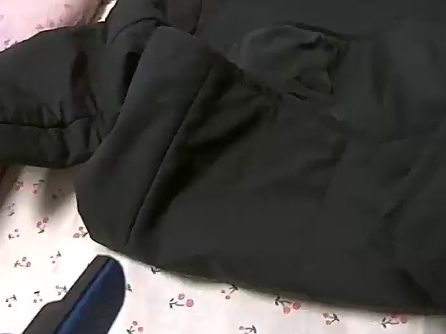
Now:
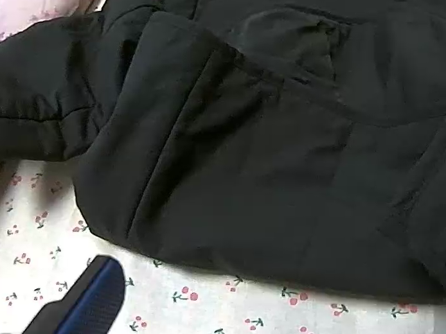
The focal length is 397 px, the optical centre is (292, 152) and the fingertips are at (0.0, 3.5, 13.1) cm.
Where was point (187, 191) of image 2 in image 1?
[186, 201]
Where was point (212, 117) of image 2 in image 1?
[212, 129]
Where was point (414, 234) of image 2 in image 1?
[401, 245]
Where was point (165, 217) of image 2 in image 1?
[164, 226]
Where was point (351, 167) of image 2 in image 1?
[345, 181]
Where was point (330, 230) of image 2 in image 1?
[323, 241]
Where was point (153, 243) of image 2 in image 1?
[152, 250]
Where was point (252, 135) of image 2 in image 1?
[250, 148]
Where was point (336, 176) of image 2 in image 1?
[330, 189]
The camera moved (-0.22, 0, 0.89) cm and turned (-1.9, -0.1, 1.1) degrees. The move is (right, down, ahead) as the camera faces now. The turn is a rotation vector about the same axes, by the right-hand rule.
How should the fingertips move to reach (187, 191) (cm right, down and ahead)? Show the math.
Match in image 1: (186, 201)
Lens distortion: small
With the camera's turn undone = (186, 201) rotated by (1.9, 0.1, -1.1) degrees = (188, 190)
Disparity in x = 188 - 187 = 1 px, too small to triangulate
Depth ≈ 25.3 cm
Right of the camera ≈ -6.8 cm
Down from the camera ≈ 2.6 cm
Offset = (right, down, depth) - fingertips = (-6.8, 2.6, 25.3) - (0.0, 3.5, 13.1) = (-6.8, -0.9, 12.2) cm
Between the fingers? no
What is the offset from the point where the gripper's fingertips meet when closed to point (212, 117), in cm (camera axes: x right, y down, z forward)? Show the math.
Match in image 1: (212, 129)
Lens distortion: small
With the camera's turn undone = (212, 129) rotated by (1.9, 0.1, -1.1) degrees = (212, 117)
Disparity in x = 212 - 212 = 0 px, too small to triangulate
Depth ≈ 25.7 cm
Right of the camera = (x - centre x) * depth / focal length = (212 - 292) * 25.7 / 397 = -5.2 cm
Down from the camera = (y - centre y) * depth / focal length = (117 - 152) * 25.7 / 397 = -2.3 cm
Offset = (right, down, depth) - fingertips = (-5.2, -2.3, 25.7) - (0.0, 3.5, 13.1) = (-5.2, -5.8, 12.6) cm
Between the fingers? no
